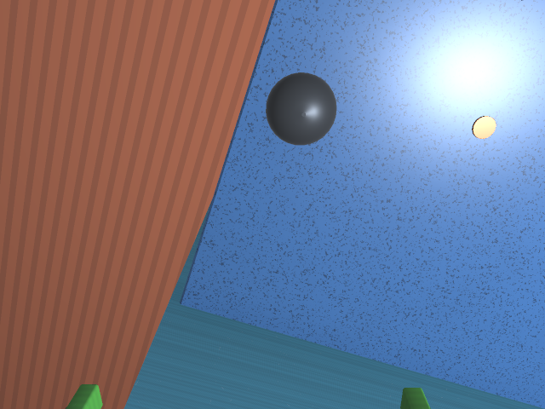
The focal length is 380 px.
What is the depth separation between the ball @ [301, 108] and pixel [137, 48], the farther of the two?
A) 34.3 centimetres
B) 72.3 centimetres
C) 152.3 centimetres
B) 72.3 centimetres
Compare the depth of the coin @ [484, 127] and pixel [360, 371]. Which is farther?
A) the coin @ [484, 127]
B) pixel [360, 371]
B) pixel [360, 371]
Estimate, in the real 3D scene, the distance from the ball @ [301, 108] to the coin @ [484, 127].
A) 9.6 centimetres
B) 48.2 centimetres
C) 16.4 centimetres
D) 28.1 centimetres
C) 16.4 centimetres
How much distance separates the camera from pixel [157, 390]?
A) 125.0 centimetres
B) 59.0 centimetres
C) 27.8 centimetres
C) 27.8 centimetres
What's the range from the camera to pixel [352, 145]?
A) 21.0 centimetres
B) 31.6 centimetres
B) 31.6 centimetres
